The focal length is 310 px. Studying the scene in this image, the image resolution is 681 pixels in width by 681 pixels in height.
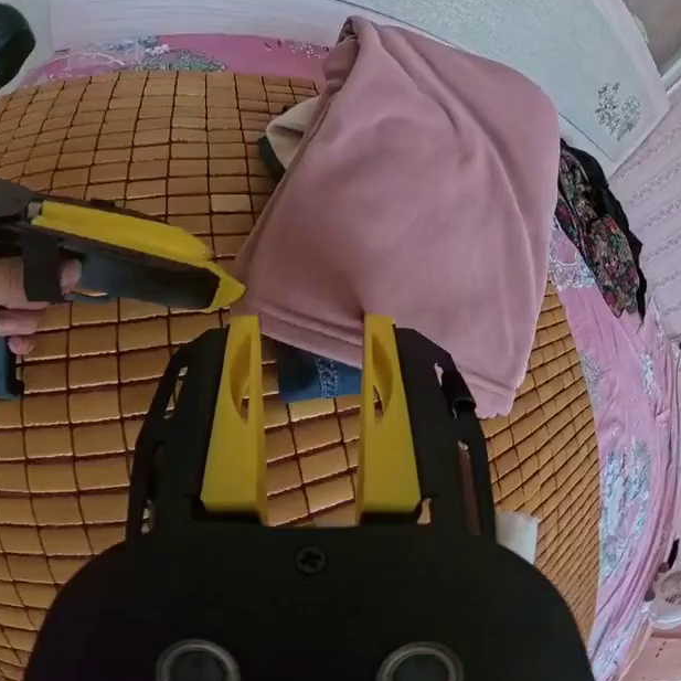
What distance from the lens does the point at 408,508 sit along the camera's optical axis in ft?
0.204

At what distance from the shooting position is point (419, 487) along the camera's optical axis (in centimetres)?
6.6

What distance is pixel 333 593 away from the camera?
0.139 ft

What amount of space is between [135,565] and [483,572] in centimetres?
6.3

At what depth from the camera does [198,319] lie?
221mm

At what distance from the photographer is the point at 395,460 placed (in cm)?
7.1

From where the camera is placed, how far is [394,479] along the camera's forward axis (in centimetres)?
6.7

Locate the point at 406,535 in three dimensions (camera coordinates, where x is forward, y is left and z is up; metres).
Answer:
(0.051, -0.013, -0.036)

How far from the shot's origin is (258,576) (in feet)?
0.143

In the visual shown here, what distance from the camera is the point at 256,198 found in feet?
0.886

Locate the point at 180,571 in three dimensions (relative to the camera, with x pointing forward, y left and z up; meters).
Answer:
(0.042, 0.027, -0.041)

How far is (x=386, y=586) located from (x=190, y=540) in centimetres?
3.6

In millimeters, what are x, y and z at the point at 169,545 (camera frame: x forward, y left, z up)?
(45, 30, -39)

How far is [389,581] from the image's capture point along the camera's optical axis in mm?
44
